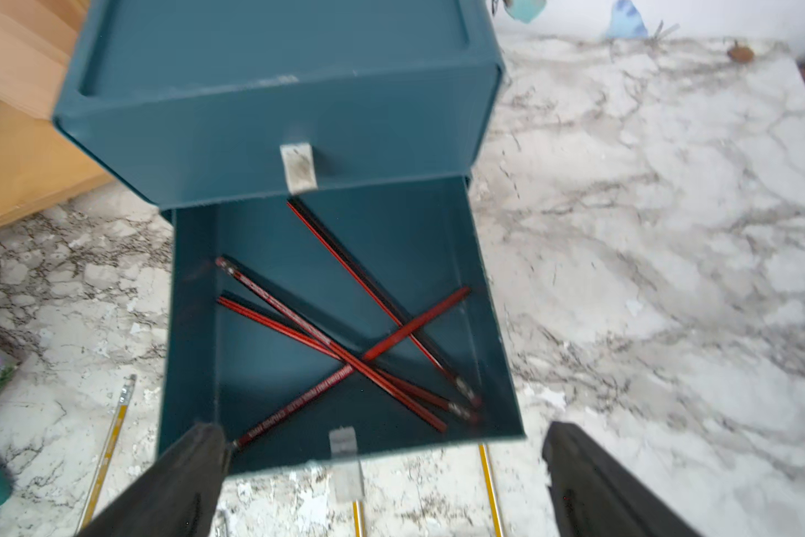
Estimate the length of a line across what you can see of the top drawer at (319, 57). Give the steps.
True size ≈ 18.0 cm
Edges: (73, 57), (500, 57)
Apparent size = 500 - 73 = 427 px
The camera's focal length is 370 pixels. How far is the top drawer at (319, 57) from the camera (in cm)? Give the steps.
Distance = focal length · true size / apparent size = 370 · 18.0 / 427 = 15.6 cm
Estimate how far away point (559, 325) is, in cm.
32.4
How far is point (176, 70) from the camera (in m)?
0.157
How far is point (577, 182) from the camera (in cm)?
37.8
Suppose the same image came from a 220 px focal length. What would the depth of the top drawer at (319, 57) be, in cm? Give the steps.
Distance = focal length · true size / apparent size = 220 · 18.0 / 427 = 9.3 cm
